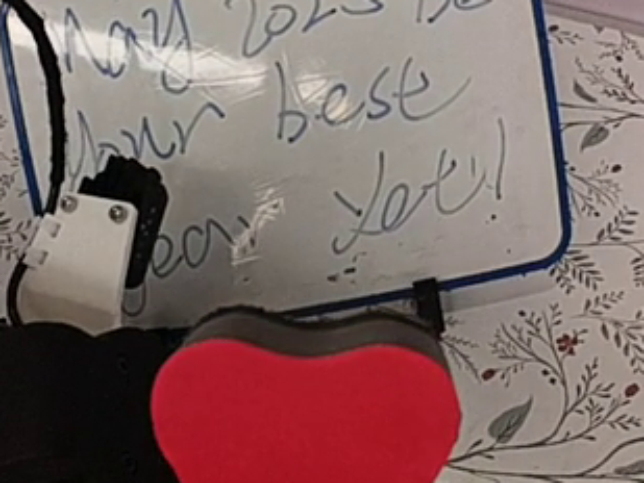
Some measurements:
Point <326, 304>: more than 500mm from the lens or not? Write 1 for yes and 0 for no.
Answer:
0
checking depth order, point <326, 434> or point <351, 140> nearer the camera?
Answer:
point <326, 434>
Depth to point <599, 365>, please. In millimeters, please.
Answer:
386mm
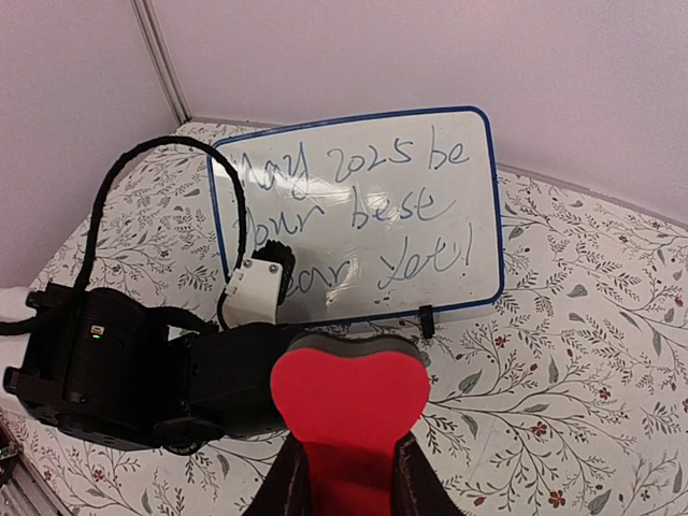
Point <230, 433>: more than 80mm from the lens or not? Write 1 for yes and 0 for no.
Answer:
1
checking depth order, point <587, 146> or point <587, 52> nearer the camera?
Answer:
point <587, 52>
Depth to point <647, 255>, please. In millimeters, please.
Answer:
410mm
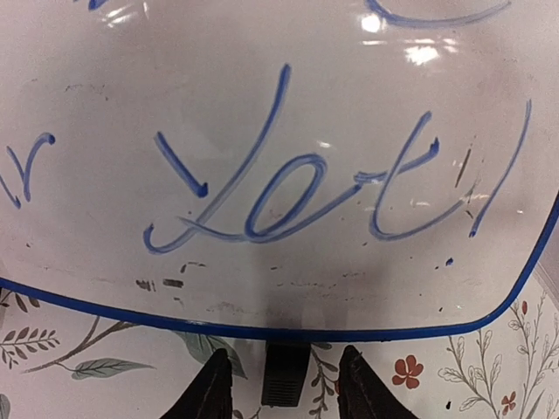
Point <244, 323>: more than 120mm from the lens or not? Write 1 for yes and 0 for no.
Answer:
0
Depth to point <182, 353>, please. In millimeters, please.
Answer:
108mm
